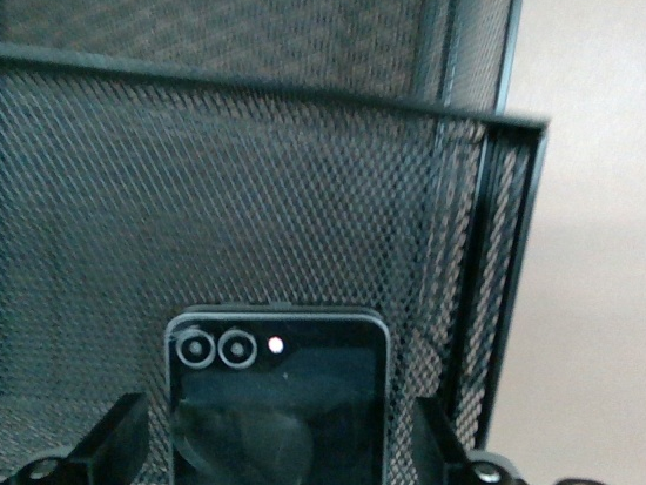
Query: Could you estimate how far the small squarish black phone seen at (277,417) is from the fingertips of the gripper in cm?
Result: ~1.9 centimetres.
